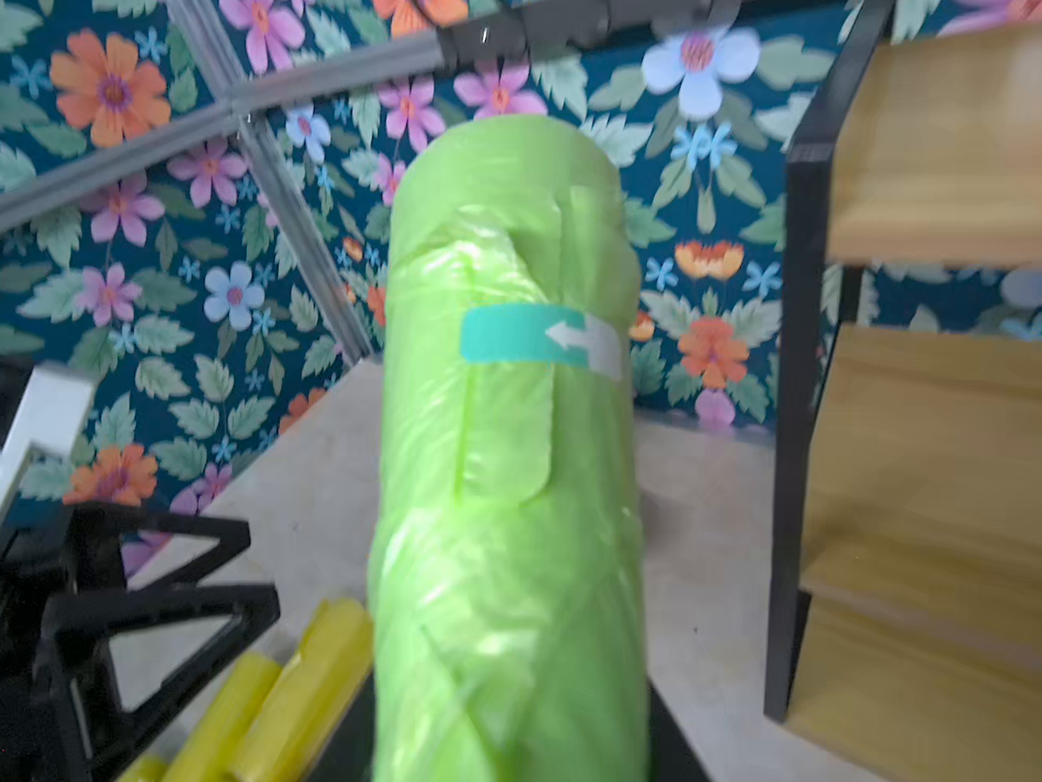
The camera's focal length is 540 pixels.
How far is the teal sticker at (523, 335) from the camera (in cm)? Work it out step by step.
Physical size ≈ 2.6 cm
Edges: (463, 328), (619, 347)
Size in the image = √((619 - 463)² + (347 - 328)²) = 157 px
Depth = focal length · physical size / size in the image = 540 · 2.6 / 157 = 8.9 cm
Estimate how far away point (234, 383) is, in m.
0.795
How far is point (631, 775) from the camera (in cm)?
6.5
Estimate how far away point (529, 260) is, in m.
0.091
